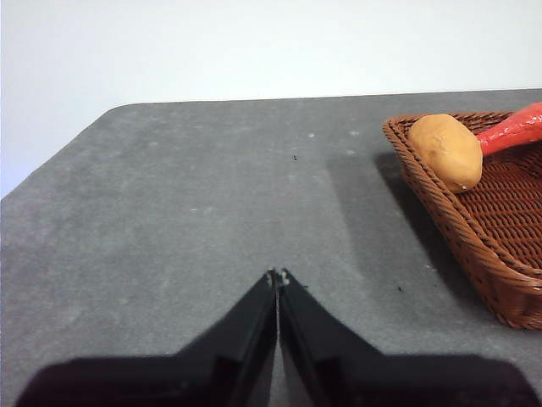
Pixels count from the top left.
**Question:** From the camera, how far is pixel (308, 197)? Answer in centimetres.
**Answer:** Around 42.0 centimetres.

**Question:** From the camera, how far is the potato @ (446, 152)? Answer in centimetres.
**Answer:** Around 36.3 centimetres.

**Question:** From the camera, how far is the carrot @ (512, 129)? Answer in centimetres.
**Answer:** Around 40.8 centimetres.

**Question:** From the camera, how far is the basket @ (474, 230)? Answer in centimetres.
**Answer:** Around 25.5 centimetres.

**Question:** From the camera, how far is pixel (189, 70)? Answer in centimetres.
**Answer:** Around 71.2 centimetres.

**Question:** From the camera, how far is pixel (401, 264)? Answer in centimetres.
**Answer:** Around 32.3 centimetres.

